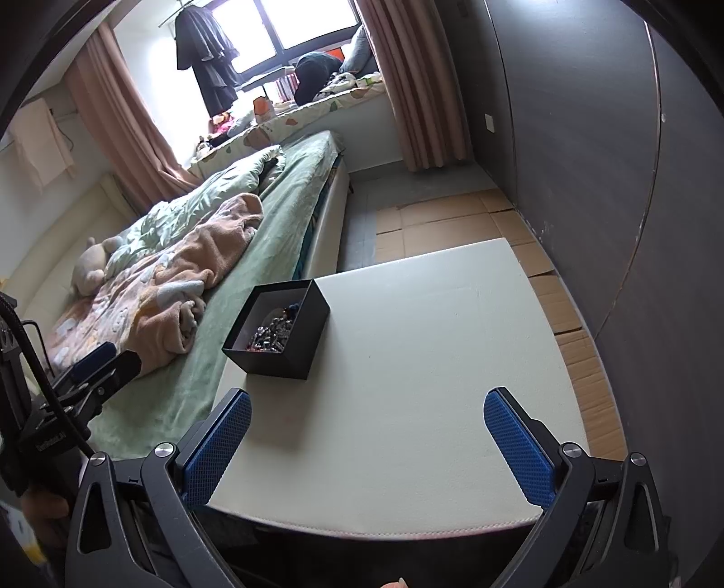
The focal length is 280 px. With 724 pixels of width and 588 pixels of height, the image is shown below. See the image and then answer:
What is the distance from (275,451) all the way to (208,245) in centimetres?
50.2

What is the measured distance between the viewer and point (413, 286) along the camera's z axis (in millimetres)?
365

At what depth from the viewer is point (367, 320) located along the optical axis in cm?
35.5

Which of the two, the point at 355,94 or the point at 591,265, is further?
the point at 355,94

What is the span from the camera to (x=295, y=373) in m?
0.315

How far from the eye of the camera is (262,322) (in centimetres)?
39.0

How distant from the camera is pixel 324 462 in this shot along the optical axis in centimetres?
24.8

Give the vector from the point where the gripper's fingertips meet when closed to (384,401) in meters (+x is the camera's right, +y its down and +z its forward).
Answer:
(0.017, 0.056, 0.147)

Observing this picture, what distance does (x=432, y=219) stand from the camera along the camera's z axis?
4.018 feet

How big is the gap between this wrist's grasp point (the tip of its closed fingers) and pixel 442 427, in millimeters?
147

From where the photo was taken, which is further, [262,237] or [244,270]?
[262,237]

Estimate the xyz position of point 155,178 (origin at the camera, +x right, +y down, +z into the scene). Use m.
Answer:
(-1.572, -0.992, 1.456)

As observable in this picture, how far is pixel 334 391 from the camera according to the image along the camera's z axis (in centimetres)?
30.2

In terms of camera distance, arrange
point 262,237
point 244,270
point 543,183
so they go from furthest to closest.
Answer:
point 543,183
point 262,237
point 244,270

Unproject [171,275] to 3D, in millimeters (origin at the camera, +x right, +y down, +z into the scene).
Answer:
(-439, -81, 514)

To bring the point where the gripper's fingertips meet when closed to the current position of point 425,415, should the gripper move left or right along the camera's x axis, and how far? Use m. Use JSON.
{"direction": "right", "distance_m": 0.055}

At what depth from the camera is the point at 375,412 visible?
0.270 metres

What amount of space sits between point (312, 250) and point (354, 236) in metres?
0.523

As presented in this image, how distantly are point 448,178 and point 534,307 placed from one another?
143.1cm

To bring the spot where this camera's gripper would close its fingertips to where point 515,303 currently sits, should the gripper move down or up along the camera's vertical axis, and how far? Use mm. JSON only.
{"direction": "up", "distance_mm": 46}

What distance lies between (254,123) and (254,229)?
1874mm

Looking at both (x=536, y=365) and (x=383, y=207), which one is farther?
(x=383, y=207)

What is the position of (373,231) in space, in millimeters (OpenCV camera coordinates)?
(36, -385, 1304)

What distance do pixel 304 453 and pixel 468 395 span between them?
0.576 feet

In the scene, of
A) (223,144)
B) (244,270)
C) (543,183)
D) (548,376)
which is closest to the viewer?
(548,376)

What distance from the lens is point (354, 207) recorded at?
152.5cm

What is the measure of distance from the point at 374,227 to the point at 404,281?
1.014 metres
